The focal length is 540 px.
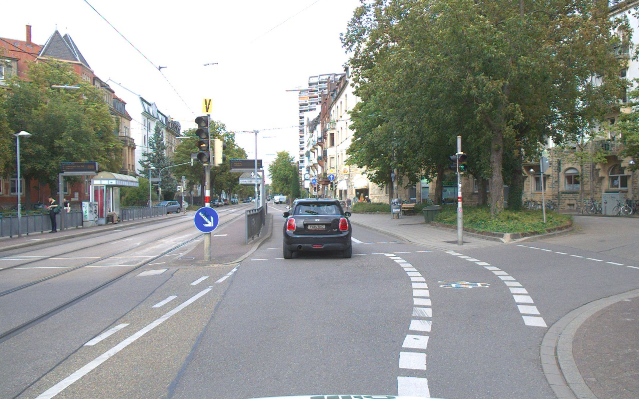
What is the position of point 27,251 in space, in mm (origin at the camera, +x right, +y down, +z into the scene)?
(-9524, 1674, 17206)

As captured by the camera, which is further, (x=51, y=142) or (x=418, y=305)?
(x=51, y=142)

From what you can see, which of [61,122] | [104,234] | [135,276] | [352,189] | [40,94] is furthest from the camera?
[352,189]

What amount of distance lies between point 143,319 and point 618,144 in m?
44.3

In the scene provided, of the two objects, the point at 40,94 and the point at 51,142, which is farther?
the point at 40,94

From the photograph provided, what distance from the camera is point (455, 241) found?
18.4m

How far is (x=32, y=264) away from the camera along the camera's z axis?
13502 mm

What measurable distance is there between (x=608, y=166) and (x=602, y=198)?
669cm

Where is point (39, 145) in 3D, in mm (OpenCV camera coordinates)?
(-24191, -4092, 45629)

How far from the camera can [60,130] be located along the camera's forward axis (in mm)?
47382

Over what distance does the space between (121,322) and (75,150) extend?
4351 centimetres

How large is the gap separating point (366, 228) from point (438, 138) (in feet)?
19.1

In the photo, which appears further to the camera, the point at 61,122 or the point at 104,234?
the point at 61,122

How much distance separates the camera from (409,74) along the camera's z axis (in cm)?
2173

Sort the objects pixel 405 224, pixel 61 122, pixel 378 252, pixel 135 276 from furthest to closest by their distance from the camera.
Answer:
pixel 61 122
pixel 405 224
pixel 378 252
pixel 135 276

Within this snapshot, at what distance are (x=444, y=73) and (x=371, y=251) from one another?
301 inches

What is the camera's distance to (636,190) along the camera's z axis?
42.0 meters

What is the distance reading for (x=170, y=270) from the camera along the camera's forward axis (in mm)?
11455

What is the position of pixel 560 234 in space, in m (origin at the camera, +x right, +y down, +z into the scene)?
(8.88, 1.37, 20.20)

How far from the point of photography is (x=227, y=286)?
927cm

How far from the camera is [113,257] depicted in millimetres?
14822

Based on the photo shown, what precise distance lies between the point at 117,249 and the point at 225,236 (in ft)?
12.5

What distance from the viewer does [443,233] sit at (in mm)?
21010
